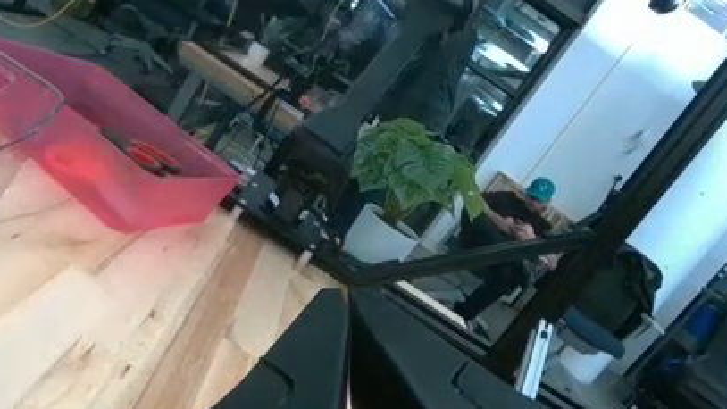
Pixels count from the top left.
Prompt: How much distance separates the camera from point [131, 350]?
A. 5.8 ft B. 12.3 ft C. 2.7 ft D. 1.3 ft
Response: D. 1.3 ft

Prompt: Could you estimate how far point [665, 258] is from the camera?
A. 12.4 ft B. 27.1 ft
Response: A. 12.4 ft

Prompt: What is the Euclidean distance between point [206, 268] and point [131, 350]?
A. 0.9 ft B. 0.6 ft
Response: B. 0.6 ft

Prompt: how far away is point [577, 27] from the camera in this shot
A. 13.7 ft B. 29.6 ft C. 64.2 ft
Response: A. 13.7 ft

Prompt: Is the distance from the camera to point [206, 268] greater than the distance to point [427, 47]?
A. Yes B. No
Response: B. No

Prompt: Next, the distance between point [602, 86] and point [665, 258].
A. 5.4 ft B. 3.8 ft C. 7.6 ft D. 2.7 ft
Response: B. 3.8 ft

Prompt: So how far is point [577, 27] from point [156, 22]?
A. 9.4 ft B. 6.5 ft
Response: A. 9.4 ft

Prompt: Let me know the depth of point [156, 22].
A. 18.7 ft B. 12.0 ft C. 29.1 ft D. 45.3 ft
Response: B. 12.0 ft

